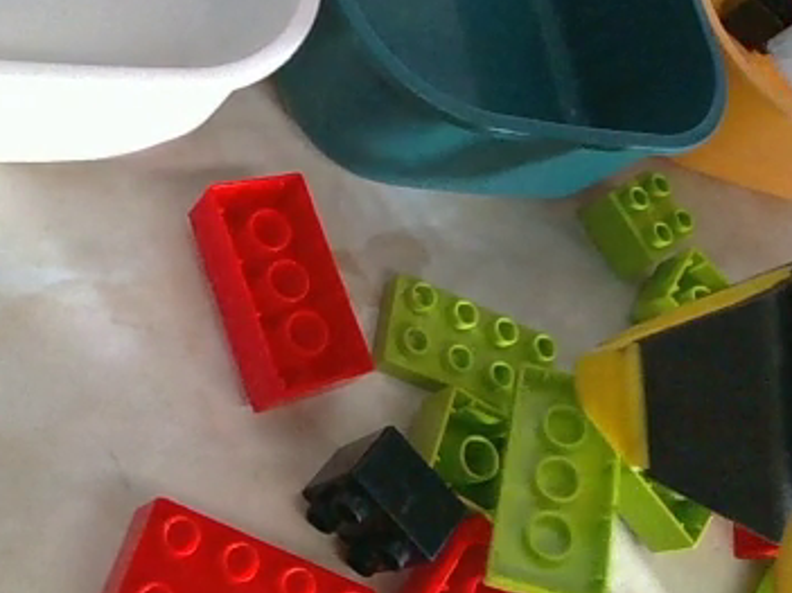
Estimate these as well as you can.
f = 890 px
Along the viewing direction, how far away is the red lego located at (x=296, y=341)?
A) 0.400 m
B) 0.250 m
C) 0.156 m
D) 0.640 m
B) 0.250 m

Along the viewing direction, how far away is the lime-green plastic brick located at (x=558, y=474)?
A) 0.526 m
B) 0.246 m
B) 0.246 m

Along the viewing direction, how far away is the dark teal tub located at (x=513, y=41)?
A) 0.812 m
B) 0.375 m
B) 0.375 m

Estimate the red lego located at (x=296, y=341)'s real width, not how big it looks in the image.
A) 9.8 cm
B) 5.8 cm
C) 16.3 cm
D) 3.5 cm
D) 3.5 cm

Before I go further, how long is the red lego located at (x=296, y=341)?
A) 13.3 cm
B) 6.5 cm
B) 6.5 cm

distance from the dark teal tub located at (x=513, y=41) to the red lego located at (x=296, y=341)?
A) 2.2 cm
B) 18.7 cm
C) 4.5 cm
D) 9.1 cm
B) 18.7 cm

